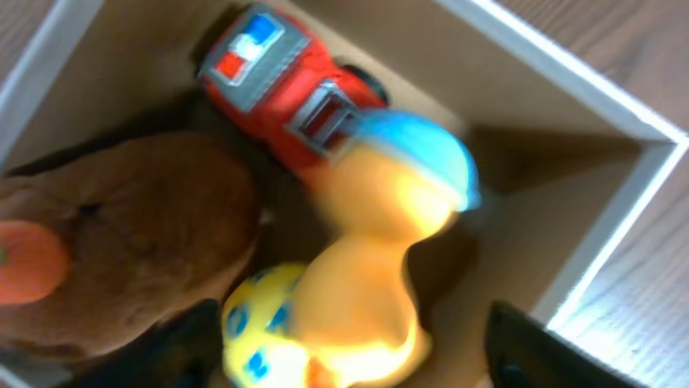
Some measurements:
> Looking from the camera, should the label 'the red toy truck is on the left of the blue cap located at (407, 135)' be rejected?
no
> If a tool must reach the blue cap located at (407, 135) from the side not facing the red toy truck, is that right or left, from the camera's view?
right
